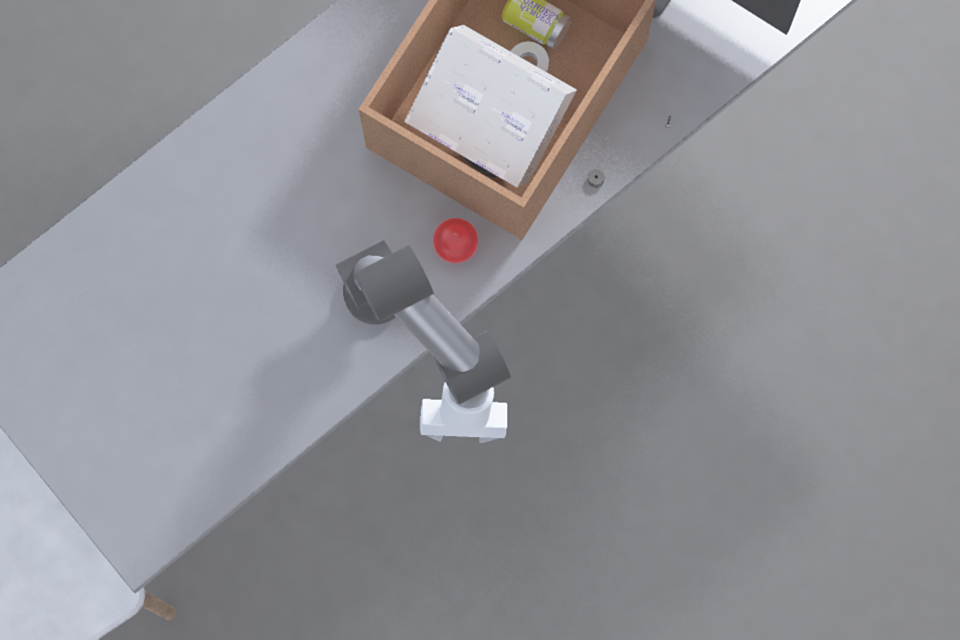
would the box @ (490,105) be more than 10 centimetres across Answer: Yes.
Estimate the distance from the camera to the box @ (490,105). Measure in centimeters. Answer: 362 centimetres.
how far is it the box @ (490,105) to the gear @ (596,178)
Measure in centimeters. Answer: 27 centimetres.
